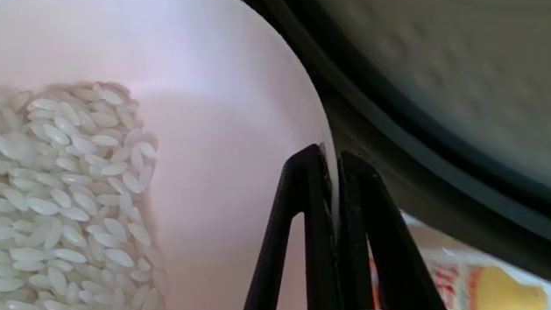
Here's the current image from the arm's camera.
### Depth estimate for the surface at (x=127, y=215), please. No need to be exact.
178 millimeters

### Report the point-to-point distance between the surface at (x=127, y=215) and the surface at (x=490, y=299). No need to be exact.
421 millimeters

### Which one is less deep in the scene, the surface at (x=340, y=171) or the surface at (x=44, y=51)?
the surface at (x=340, y=171)

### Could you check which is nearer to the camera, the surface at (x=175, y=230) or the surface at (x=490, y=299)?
the surface at (x=175, y=230)

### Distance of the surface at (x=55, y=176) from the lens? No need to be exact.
173 millimeters

